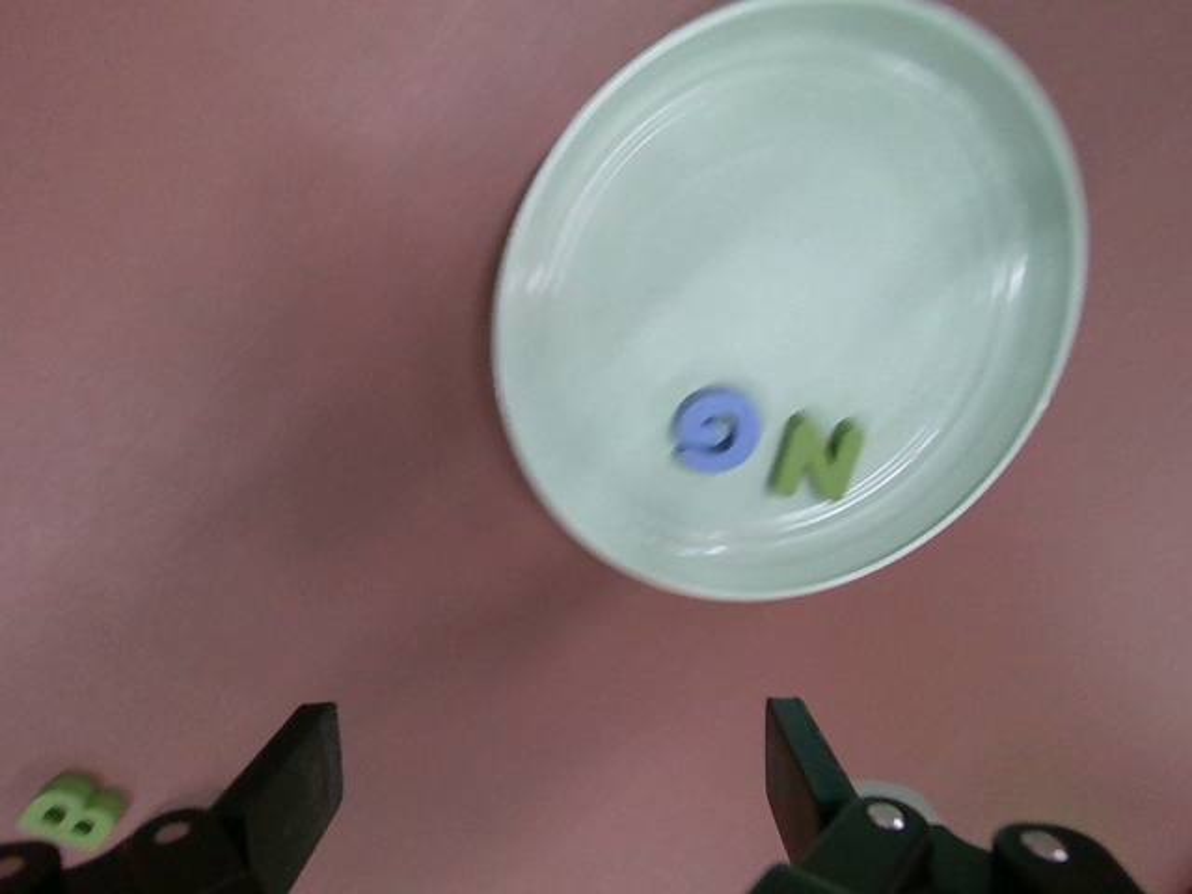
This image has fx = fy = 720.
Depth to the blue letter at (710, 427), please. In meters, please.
~0.262 meters
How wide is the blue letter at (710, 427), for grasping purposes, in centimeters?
~3.2 centimeters
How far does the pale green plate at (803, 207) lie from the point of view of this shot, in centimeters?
~23.9 centimeters
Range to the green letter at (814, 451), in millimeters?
~270 millimeters
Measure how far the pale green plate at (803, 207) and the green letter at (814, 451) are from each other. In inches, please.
~3.5 inches
